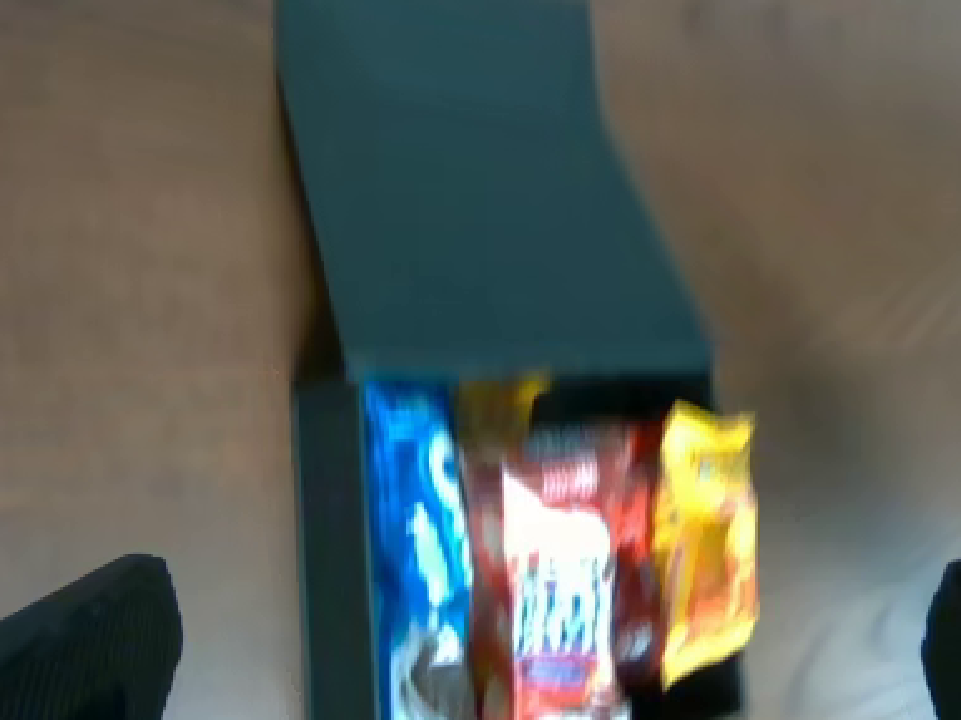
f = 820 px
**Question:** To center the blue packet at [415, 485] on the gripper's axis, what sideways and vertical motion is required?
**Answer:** Shift 0.052m to the left and 0.133m down.

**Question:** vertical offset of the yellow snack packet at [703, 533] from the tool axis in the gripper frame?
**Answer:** The gripper should go 0.185m down.

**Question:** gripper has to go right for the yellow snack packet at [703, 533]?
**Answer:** yes

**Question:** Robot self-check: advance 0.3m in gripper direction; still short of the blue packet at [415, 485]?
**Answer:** no

